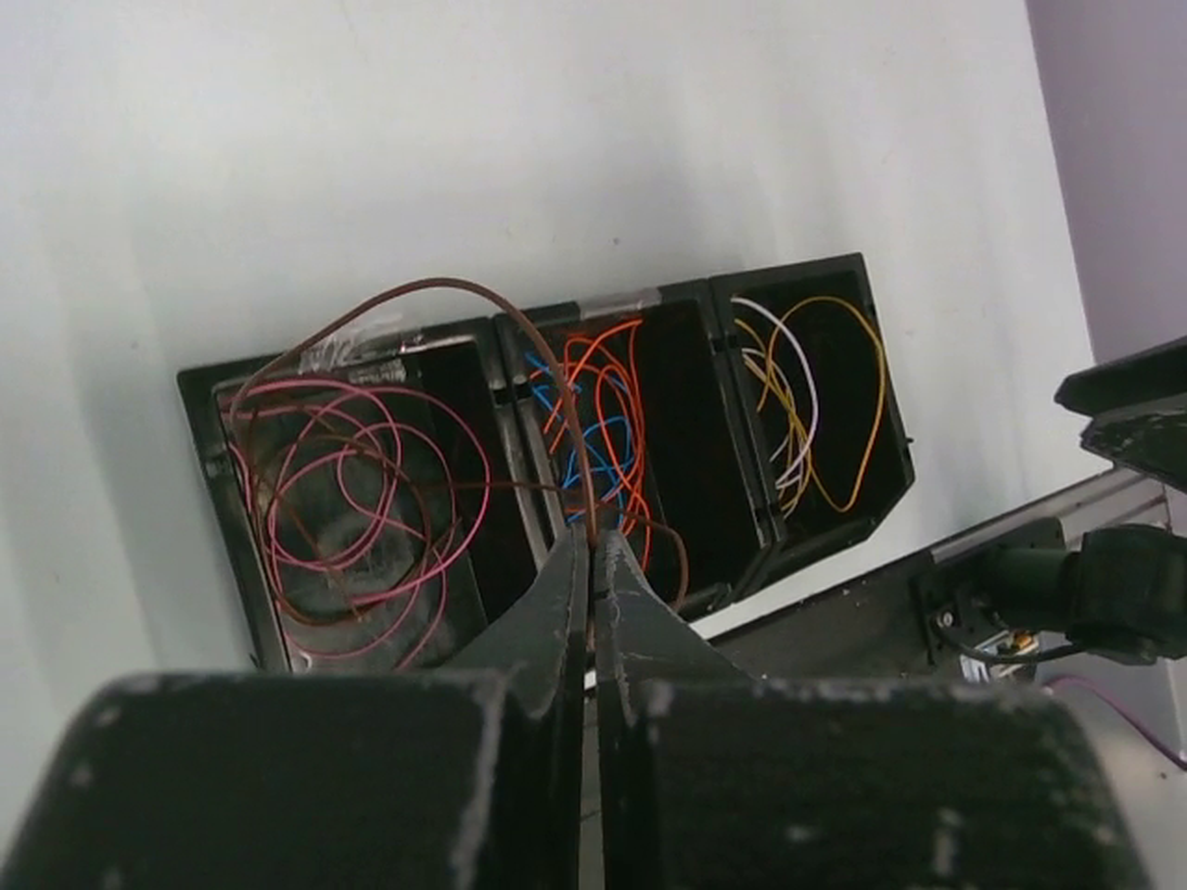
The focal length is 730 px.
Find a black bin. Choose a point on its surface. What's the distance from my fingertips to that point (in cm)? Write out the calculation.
Where the fingertips would meet: at (590, 537), depth ≈ 14.9 cm
Black bin: at (323, 557), depth ≈ 33.4 cm
Ahead = object depth - fingertip depth = 33.4 - 14.9 = 18.5 cm
Right of the fingertips ≈ -12.6 cm
Down from the fingertips ≈ 3.1 cm
Straight-line distance = sqrt(ahead^2 + right^2 + down^2) = sqrt(18.5^2 + (-12.6)^2 + 3.1^2) = 22.6 cm
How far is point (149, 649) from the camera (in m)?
0.302
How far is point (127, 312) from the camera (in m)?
0.305
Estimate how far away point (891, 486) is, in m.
0.450
